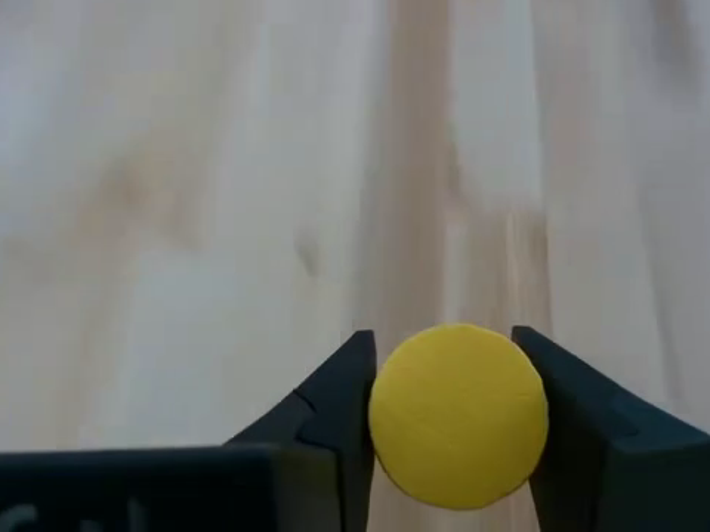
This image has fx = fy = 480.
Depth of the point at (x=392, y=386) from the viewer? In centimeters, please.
7.7 cm
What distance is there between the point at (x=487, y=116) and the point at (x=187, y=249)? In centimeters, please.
15.4 cm
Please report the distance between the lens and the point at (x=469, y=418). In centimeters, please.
7.3 cm
